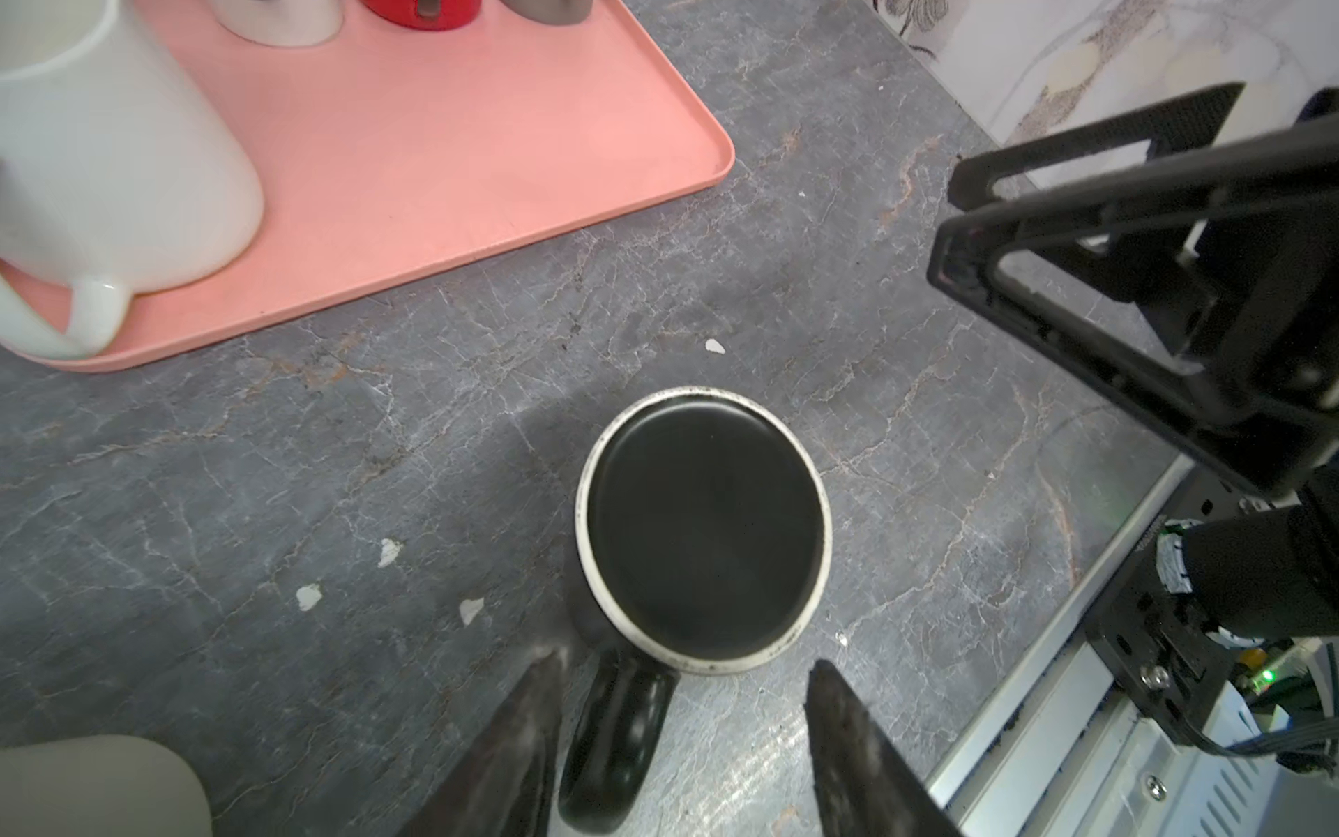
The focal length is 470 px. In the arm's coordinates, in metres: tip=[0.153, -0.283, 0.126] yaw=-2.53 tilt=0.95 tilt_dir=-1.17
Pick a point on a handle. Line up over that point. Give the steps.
Handle: pixel (611, 751)
Where the gripper would land: (650, 679)
Error right in the picture: about -0.006 m
Error up in the picture: about -0.016 m
Picture right, in the arm's axes = (cos(yaw), sin(yaw)) = (cos(-2.53), sin(-2.53)) = (-0.819, -0.574)
Picture up, in the arm's axes = (-sin(yaw), cos(yaw)) = (0.574, -0.819)
Move = error right * picture right + error up * picture up = -0.006 * (-0.819, -0.574) + (-0.016) * (0.574, -0.819) = (-0.004, 0.017) m
Target = tip + move = (0.153, -0.283) + (-0.004, 0.017) = (0.149, -0.266) m
Distance to move = sqrt((-0.004)^2 + 0.017^2) = 0.017 m
Already lined up (within 0.02 m)? 0.017 < 0.02, so yes
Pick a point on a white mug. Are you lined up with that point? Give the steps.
White mug: pixel (132, 201)
Where the gripper would land: (650, 679)
Error right in the picture: about -0.194 m
Error up in the picture: about 0.152 m
Picture right, in the arm's axes = (cos(yaw), sin(yaw)) = (cos(-2.53), sin(-2.53)) = (-0.819, -0.574)
Picture up, in the arm's axes = (-sin(yaw), cos(yaw)) = (0.574, -0.819)
Move = error right * picture right + error up * picture up = -0.194 * (-0.819, -0.574) + 0.152 * (0.574, -0.819) = (0.246, -0.013) m
Target = tip + move = (0.153, -0.283) + (0.246, -0.013) = (0.399, -0.296) m
Distance to move = sqrt(0.246^2 + (-0.013)^2) = 0.246 m
Lined up (within 0.02 m)? 0.246 >= 0.02, so no
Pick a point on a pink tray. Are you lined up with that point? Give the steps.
Pink tray: pixel (434, 149)
Where the gripper would land: (650, 679)
Error right in the picture: about -0.119 m
Error up in the picture: about 0.266 m
Picture right, in the arm's axes = (cos(yaw), sin(yaw)) = (cos(-2.53), sin(-2.53)) = (-0.819, -0.574)
Picture up, in the arm's axes = (-sin(yaw), cos(yaw)) = (0.574, -0.819)
Move = error right * picture right + error up * picture up = -0.119 * (-0.819, -0.574) + 0.266 * (0.574, -0.819) = (0.250, -0.150) m
Target = tip + move = (0.153, -0.283) + (0.250, -0.150) = (0.403, -0.433) m
Distance to move = sqrt(0.250^2 + (-0.150)^2) = 0.292 m
Lined up (within 0.02 m)? 0.292 >= 0.02, so no
